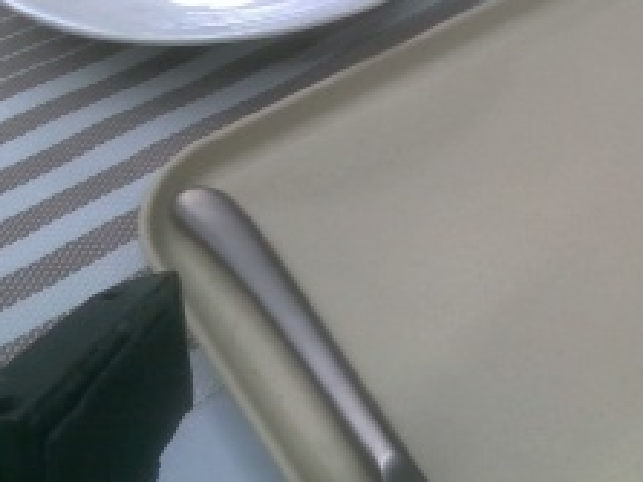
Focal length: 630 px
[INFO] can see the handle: Yes
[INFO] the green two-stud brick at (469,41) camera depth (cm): Not in frame
